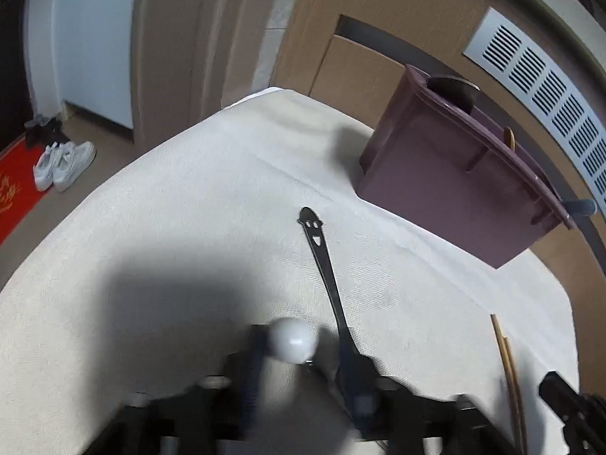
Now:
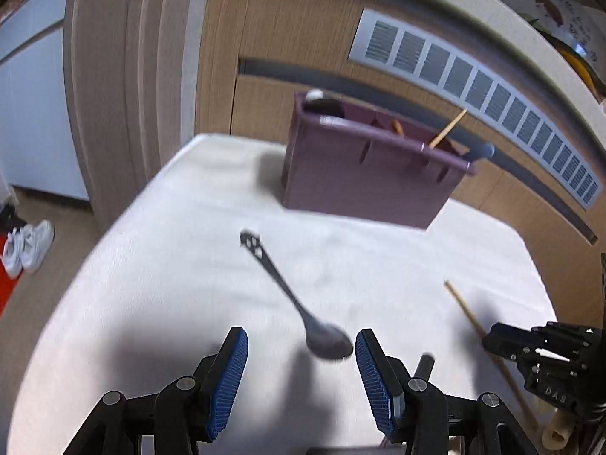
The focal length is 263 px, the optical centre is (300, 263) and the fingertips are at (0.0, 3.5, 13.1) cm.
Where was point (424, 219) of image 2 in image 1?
[501, 257]
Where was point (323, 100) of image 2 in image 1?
[452, 81]
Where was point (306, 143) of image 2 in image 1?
[413, 125]
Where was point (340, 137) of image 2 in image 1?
[455, 132]
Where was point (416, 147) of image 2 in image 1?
[531, 175]
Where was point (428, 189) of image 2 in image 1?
[520, 227]
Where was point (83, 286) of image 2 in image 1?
[95, 209]
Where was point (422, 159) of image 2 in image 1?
[531, 192]
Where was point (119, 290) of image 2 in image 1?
[135, 226]
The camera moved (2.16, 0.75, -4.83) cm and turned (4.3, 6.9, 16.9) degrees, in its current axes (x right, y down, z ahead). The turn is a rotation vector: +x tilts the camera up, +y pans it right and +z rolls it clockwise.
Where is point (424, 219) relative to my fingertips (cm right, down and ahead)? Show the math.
Same point in image 1: (501, 257)
Lens distortion: too large to triangulate
Depth ≈ 27.9 cm
Right of the camera ≈ 14.4 cm
Down from the camera ≈ -5.1 cm
From the fingertips = (right, down, depth) - fingertips = (14.4, -5.1, 27.9) - (0.0, 3.5, 13.1) = (14.4, -8.6, 14.8) cm
Between the fingers? no
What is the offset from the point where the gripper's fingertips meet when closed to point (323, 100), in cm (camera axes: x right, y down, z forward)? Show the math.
Same point in image 1: (452, 81)
Lens distortion: too large to triangulate
Depth ≈ 17.0 cm
Right of the camera ≈ 1.7 cm
Down from the camera ≈ -12.3 cm
From the fingertips = (right, down, depth) - fingertips = (1.7, -12.3, 17.0) - (0.0, 3.5, 13.1) = (1.7, -15.8, 3.9) cm
Between the fingers? no
